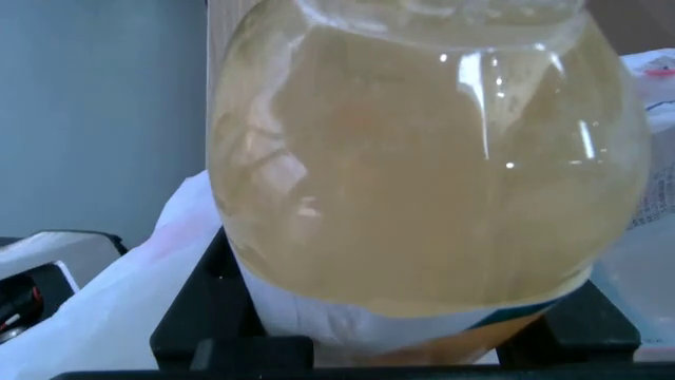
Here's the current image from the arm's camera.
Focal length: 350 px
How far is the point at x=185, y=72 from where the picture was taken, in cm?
Around 114.0 centimeters.

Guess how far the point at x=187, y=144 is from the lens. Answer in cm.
I'd estimate 102.6 centimeters.

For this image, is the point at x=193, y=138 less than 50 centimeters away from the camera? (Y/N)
N

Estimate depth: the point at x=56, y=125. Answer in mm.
I'd say 1032 millimeters.

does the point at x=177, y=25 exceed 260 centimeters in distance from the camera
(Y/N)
N

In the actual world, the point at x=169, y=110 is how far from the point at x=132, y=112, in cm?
Roughly 11.2 centimeters.

